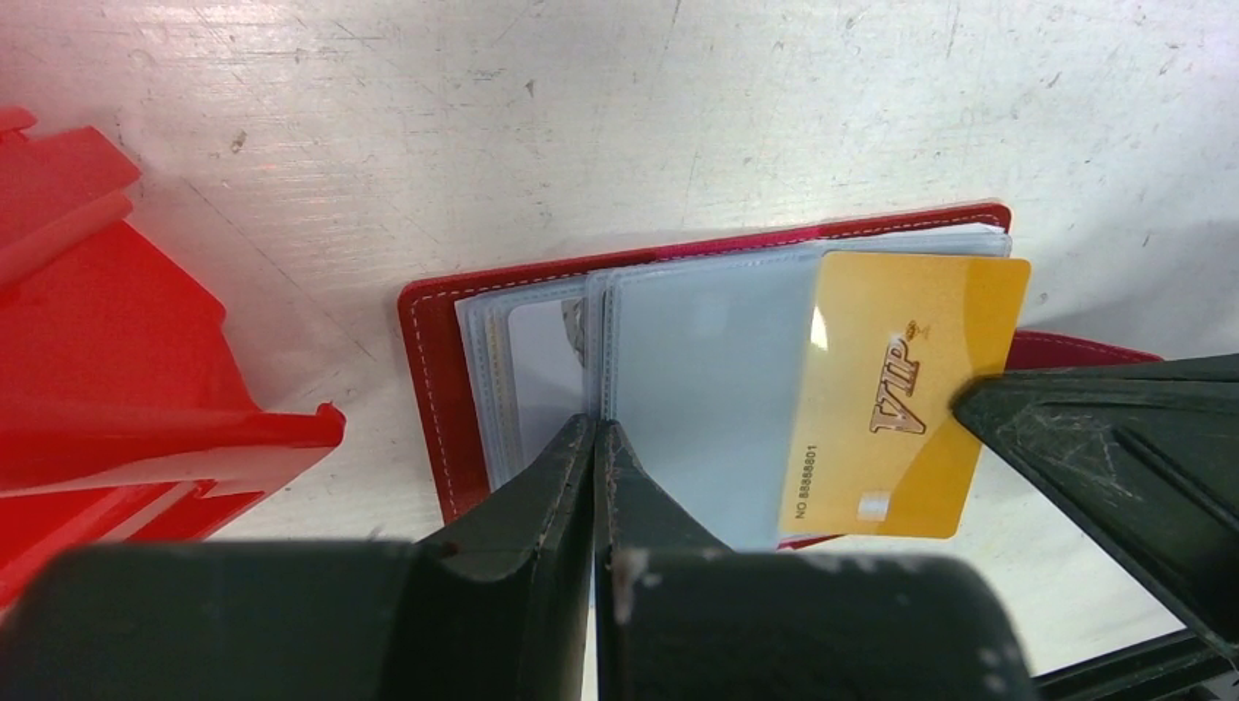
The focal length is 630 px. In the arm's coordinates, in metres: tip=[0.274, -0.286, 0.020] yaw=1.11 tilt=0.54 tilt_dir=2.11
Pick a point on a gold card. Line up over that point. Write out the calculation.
Gold card: pixel (913, 313)
Spot straight below the gripper: (581, 404)
Error right in the image ≈ 0.086 m
Error up in the image ≈ 0.020 m
Image right, in the arm's axes = (cos(yaw), sin(yaw)) = (cos(1.11), sin(1.11)) = (0.445, 0.896)
Image up, in the arm's axes = (-sin(yaw), cos(yaw)) = (-0.896, 0.445)
Move = error right × image right + error up × image up = 0.086 × (0.445, 0.896) + 0.020 × (-0.896, 0.445) = (0.020, 0.086) m
New position = tip + move = (0.274, -0.286) + (0.020, 0.086) = (0.294, -0.200) m
Length of the move = √(0.020² + 0.086²) = 0.088 m
Already lined up (within 0.02 m)? 0.088 ≥ 0.02, so no
